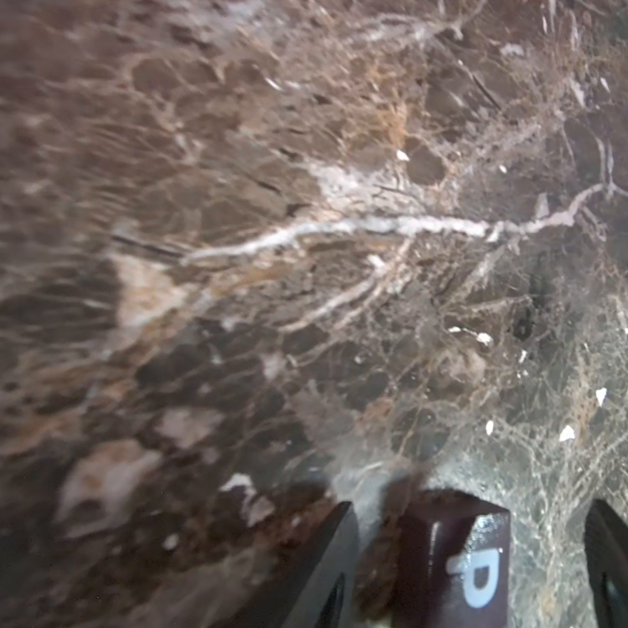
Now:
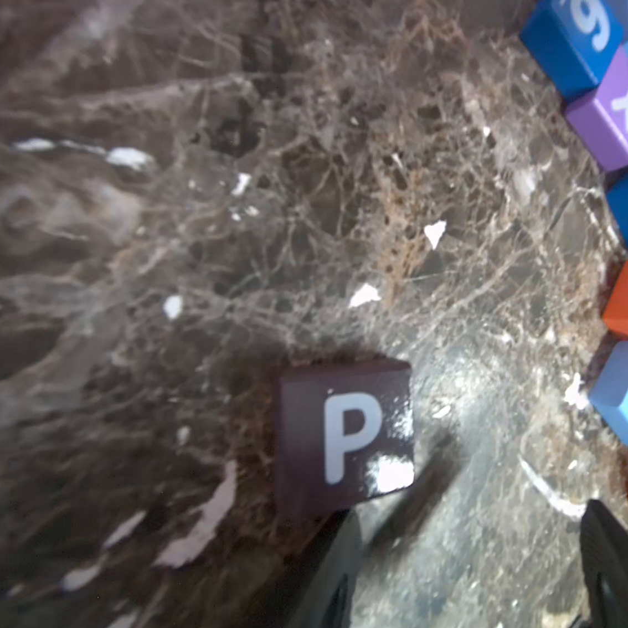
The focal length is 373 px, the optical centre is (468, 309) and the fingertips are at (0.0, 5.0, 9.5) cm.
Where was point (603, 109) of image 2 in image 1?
out of view
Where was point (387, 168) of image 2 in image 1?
[582, 351]
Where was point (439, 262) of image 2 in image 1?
[602, 416]
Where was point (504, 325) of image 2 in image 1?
out of view
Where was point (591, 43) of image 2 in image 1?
out of view
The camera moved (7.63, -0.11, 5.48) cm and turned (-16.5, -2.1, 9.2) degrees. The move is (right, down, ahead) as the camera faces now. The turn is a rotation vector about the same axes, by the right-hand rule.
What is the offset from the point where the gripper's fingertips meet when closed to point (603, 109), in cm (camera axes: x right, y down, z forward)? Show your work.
Match in image 1: out of view, so can't triangulate
Estimated depth ≈ 13.2 cm
Right of the camera ≈ 4.8 cm
Down from the camera ≈ -6.6 cm
From the fingertips = (right, down, depth) − fingertips = (4.8, -6.6, 13.2) − (0.0, 5.0, 9.5) = (4.8, -11.6, 3.7) cm
Between the fingers? no
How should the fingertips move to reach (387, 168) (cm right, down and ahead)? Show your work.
Match in image 1: (582, 351)
Lens distortion: small
Corrected for the turn = (582, 351) rotated by (16.5, 2.1, -9.2) degrees = (596, 222)
Parallax in x = 596 − 387 = 209 px
Pixels from centre = 596 − 468 = 128 px
Depth = (focal length × move right − pixels from centre × move ahead) / parallax = (373 × 7.63 − 128 × 5.48) / 209 = (2845.99 − 701.44) / 209 = 2144.55 / 209 = 10.3 cm
Right of the camera ≈ -2.2 cm
Down from the camera ≈ -3.6 cm
From the fingertips = (right, down, depth) − fingertips = (-2.2, -3.6, 10.3) − (0.0, 5.0, 9.5) = (-2.2, -8.6, 0.8) cm
Between the fingers? no
